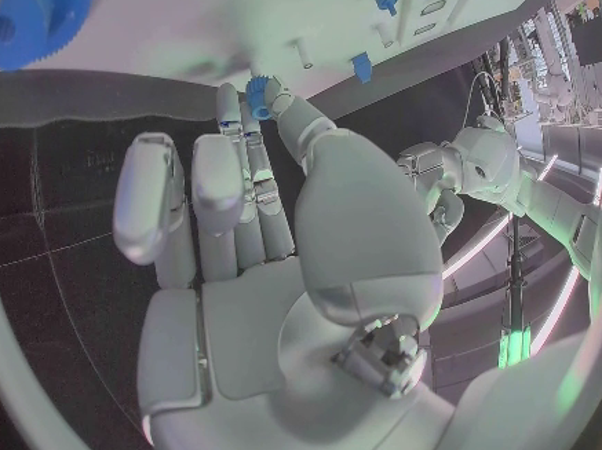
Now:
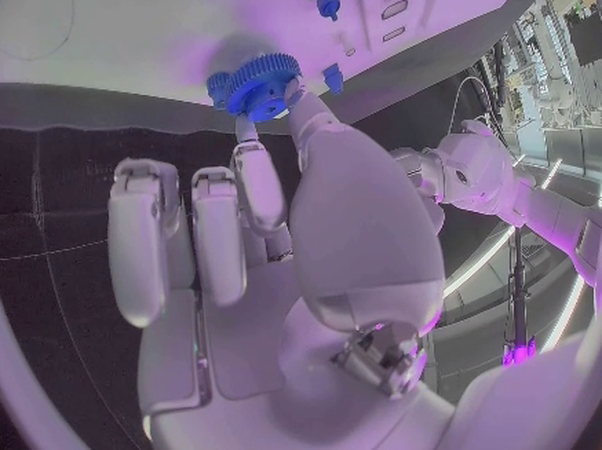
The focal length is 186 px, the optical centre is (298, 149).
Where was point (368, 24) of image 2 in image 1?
[407, 18]
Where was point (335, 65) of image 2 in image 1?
[364, 54]
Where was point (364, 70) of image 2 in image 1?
[386, 59]
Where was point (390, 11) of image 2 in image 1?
[429, 9]
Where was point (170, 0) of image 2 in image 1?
out of view
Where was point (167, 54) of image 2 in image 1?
[204, 32]
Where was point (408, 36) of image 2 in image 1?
[435, 31]
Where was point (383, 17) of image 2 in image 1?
[422, 13]
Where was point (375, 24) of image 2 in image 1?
[413, 18]
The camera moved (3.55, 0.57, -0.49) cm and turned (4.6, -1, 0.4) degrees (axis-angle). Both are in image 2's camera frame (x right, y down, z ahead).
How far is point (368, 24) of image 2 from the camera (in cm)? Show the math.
Match in image 1: (407, 18)
Lens distortion: too large to triangulate
Depth: about 13.7 cm
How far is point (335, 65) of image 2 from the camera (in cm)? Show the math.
Match in image 1: (364, 54)
Lens distortion: too large to triangulate
Depth: about 20.2 cm
